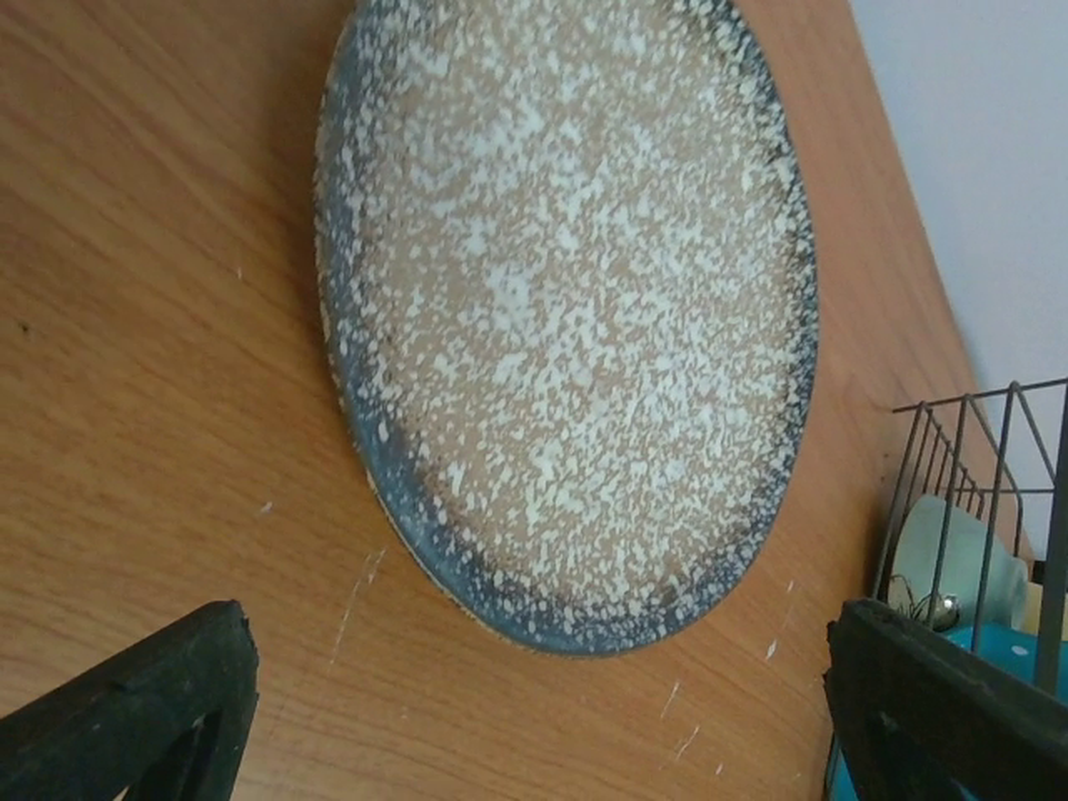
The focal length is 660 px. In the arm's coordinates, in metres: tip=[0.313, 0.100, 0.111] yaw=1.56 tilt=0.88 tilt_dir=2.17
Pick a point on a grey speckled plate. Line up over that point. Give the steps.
Grey speckled plate: at (566, 299)
Going straight down, the gripper lands at: (262, 545)
Error right in the picture: about 0.101 m
Error up in the picture: about 0.074 m
Picture right, in the arm's axes = (cos(yaw), sin(yaw)) = (cos(1.56), sin(1.56)) = (0.011, 1.000)
Picture up, in the arm's axes = (-sin(yaw), cos(yaw)) = (-1.000, 0.011)
Move = error right * picture right + error up * picture up = 0.101 * (0.011, 1.000) + 0.074 * (-1.000, 0.011) = (-0.073, 0.102) m
Target = tip + move = (0.313, 0.100) + (-0.073, 0.102) = (0.240, 0.202) m
Distance to move = sqrt((-0.073)^2 + 0.102^2) = 0.125 m
Lined up already (within 0.02 m)? 0.125 >= 0.02, so no
